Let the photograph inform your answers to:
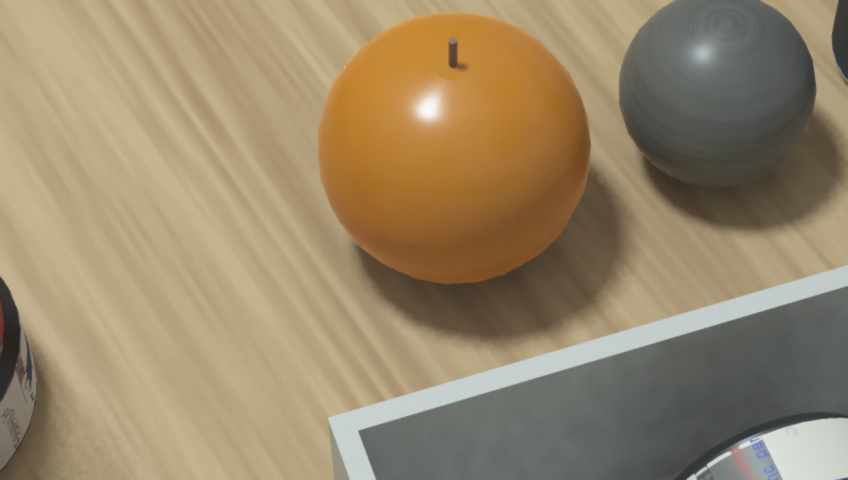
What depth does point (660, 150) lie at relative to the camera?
0.615 metres

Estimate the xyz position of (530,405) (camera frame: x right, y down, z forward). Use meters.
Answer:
(0.027, 0.042, 0.524)

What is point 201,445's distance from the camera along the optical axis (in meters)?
0.591

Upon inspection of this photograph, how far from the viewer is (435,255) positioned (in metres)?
0.583

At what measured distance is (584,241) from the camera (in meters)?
0.631

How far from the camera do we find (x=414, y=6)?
69.0 centimetres

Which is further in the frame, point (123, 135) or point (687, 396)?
point (123, 135)

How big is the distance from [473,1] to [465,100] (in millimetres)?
127

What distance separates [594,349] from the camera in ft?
1.701

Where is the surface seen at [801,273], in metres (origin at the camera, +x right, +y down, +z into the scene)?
(0.114, 0.010, 0.623)

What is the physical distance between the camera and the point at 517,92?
1.887ft

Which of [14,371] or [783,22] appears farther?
[783,22]

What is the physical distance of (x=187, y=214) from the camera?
2.100ft

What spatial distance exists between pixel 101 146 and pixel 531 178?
0.156 metres

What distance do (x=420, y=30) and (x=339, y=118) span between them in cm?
3.4

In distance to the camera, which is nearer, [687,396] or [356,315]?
[687,396]

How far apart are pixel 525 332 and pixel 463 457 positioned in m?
0.086
